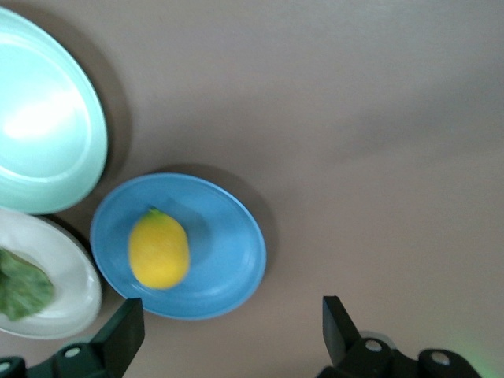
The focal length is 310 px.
(1) aim check on the lemon near 158,248, tolerance 2 inches
Format: JSON
Solution: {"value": false}
(2) The thin crinkled green lettuce leaf near 27,289: nearer than 7 inches to the end effector's fingertips? Format: JSON
Solution: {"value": false}
(3) Would the hand remain short of the blue plate near 226,242 following a 3 inches forward move along its axis? Format: JSON
Solution: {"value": true}
(4) Sighting down the gripper, is the blue plate near 226,242 within 0.5 inches of that line? Format: JSON
Solution: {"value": false}
(5) After going 2.8 inches forward, am I still short of the lemon near 158,248? Format: JSON
Solution: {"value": true}
